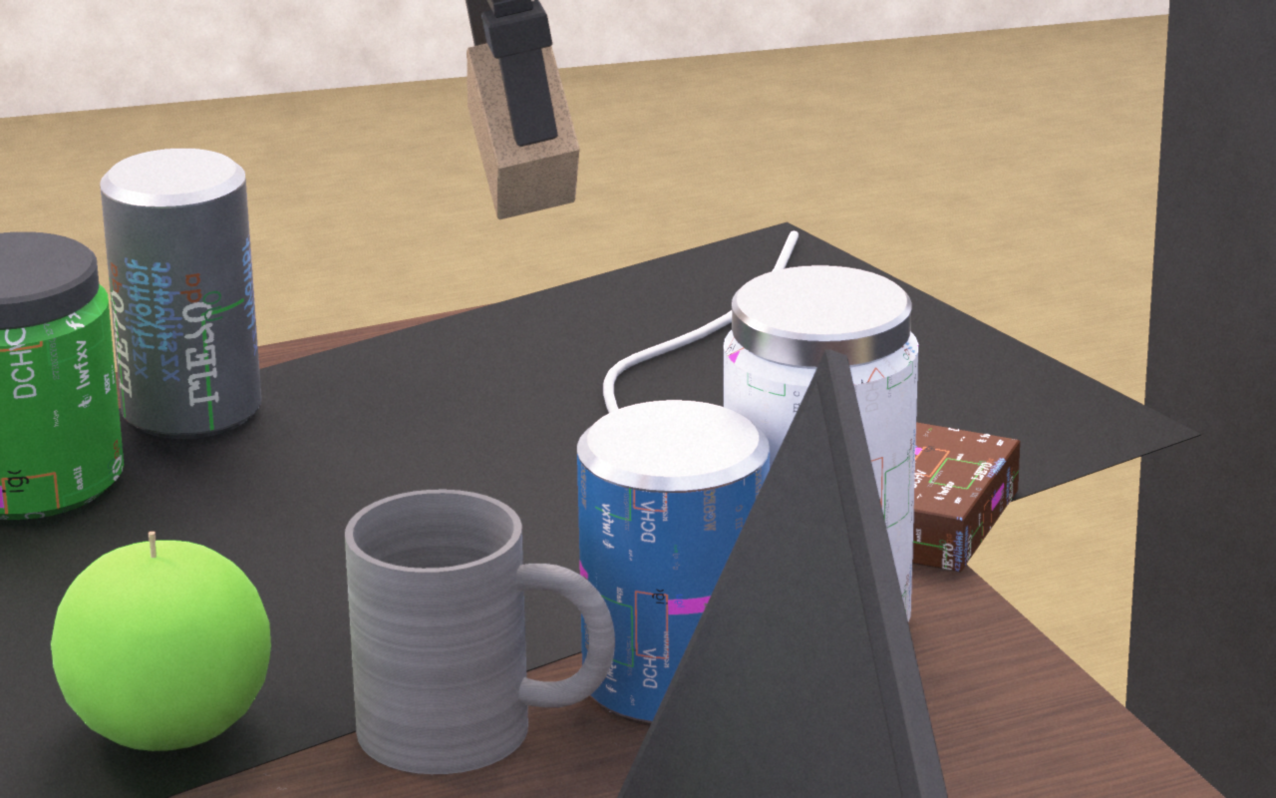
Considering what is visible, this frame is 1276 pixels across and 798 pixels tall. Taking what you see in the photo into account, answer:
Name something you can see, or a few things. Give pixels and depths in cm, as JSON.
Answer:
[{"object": "box", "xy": [509, 162], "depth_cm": 123.4}, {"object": "mug", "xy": [453, 630], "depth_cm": 117.0}]

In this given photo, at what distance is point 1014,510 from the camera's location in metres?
3.121

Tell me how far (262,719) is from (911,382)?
0.942 feet

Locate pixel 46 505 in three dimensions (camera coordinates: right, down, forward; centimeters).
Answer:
(-26.1, 4.7, 138.3)

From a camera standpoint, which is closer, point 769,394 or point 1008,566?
point 769,394

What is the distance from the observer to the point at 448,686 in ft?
3.870

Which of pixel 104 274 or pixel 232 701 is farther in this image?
pixel 104 274

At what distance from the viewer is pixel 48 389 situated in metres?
1.361

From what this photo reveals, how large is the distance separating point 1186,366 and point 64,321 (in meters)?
0.685

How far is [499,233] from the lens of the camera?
3787 mm

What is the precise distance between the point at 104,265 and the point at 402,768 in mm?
2591

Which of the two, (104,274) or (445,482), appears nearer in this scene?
(445,482)

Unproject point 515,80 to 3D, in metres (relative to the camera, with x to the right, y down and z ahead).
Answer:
(-0.047, -0.123, 1.211)

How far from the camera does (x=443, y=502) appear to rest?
1.217 metres

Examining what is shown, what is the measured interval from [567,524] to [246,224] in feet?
0.690

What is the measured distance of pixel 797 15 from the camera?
4.369 metres

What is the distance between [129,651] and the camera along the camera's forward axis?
116.9 centimetres

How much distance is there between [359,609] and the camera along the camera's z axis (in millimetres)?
1182
